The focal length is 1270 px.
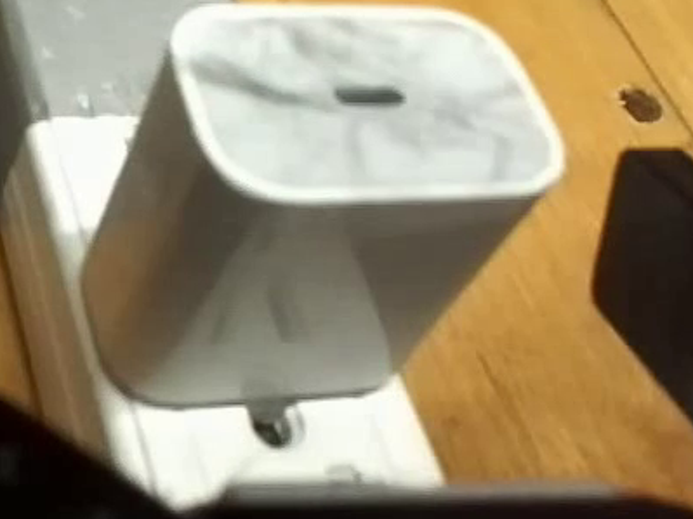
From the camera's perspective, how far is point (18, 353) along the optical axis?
18.9 cm

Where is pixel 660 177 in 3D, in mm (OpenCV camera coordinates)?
(36, -10, 164)

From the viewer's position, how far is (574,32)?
0.960 feet

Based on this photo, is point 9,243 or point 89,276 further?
point 9,243

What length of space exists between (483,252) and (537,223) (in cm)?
10.6

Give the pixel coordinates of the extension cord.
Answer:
(186, 450)

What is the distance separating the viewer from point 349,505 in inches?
4.05

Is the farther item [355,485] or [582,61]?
[582,61]

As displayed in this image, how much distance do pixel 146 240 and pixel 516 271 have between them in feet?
0.361

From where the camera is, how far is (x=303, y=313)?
14.9cm

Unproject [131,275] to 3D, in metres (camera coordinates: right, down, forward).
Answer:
(-0.025, 0.002, 0.149)

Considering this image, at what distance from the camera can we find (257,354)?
15.6 cm

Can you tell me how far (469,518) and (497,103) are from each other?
5.6cm

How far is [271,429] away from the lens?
0.552 ft

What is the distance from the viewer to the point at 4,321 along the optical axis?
19.1 cm

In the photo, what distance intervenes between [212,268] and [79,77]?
2.47 inches

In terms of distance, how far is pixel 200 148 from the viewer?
13.0 centimetres
